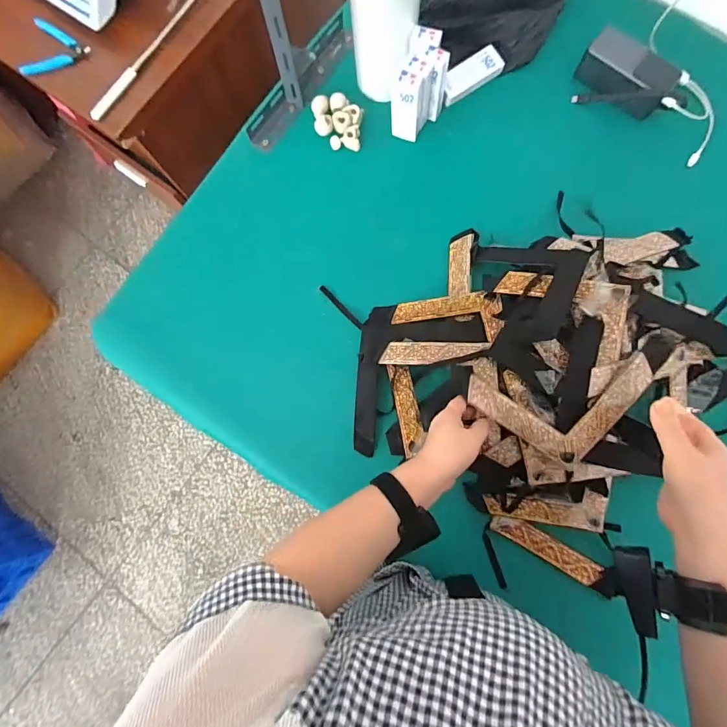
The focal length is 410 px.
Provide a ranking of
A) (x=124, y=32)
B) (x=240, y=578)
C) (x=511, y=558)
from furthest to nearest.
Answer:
(x=124, y=32) > (x=511, y=558) > (x=240, y=578)

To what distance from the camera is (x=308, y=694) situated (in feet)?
0.651

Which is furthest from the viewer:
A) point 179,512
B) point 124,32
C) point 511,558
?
point 179,512

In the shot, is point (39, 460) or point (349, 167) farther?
point (39, 460)

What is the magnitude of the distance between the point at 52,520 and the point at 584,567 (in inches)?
58.60

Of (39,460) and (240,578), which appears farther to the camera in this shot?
(39,460)

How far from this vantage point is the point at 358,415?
56.0 cm

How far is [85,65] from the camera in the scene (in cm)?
70.3

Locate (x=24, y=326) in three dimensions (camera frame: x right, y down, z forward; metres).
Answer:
(-1.142, -0.125, 1.383)

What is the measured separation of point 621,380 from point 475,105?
1.512 ft

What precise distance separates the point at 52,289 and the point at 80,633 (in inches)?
43.12

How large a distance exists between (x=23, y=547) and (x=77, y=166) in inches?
48.86

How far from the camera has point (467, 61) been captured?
61.0 cm

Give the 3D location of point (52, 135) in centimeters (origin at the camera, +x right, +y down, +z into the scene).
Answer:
(-106.9, -78.4, 141.4)

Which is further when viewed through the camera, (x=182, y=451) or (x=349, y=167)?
(x=182, y=451)

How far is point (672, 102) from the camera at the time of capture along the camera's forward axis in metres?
0.563

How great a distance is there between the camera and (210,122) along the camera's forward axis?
0.826m

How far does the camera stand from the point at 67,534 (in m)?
1.259

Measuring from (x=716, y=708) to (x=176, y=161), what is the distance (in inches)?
41.30

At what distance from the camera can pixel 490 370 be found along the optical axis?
1.678ft

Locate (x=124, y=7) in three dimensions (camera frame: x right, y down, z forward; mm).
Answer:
(-416, -618, 714)

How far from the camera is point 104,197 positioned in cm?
143.7

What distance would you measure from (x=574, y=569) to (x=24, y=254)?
1698 mm
